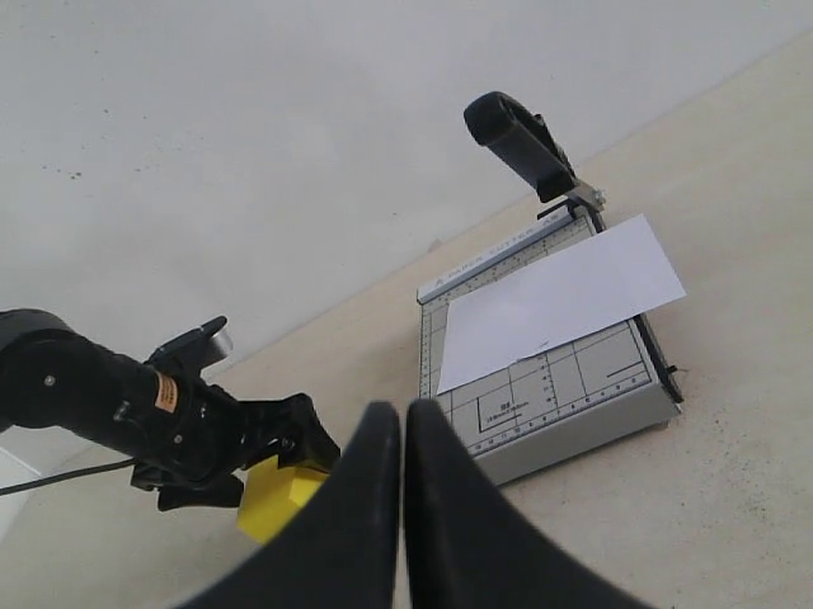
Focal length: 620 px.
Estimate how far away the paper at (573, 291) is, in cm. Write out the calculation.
Actual size ≈ 18.6 cm
Edges: (444, 345), (665, 254)
Size in the image = √((665 - 444)² + (345 - 254)²) = 239 px
Distance = focal length · actual size / size in the image = 620 · 18.6 / 239 = 48.3 cm
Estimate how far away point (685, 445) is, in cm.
37.4
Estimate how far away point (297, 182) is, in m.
0.706
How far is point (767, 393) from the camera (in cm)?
36.4
